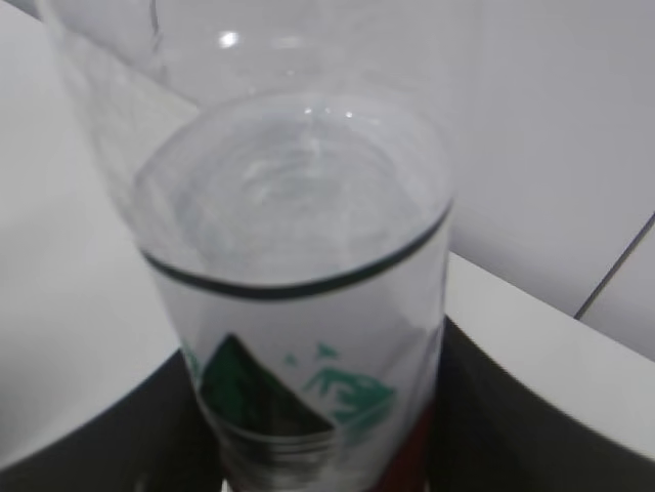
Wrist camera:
Estimate how far from the lens the point at x=75, y=111 is. Reply in plain English. -> The point at x=75, y=111 sits about 17.2 inches away.
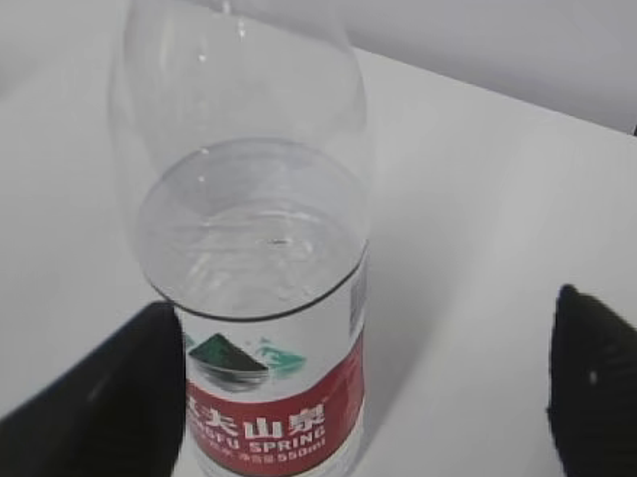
Estimate how far from the lens the point at x=398, y=315 is. Reply in plain English. -> The point at x=398, y=315 sits about 12.8 inches away.
